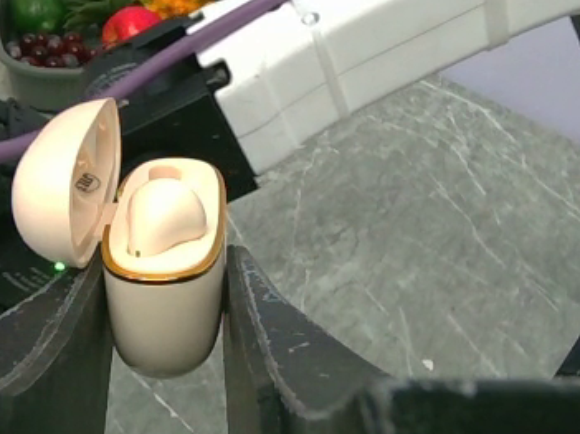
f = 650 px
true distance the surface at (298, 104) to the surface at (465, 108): 61 centimeters.
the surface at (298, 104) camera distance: 26 centimeters.
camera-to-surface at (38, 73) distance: 59 centimeters.
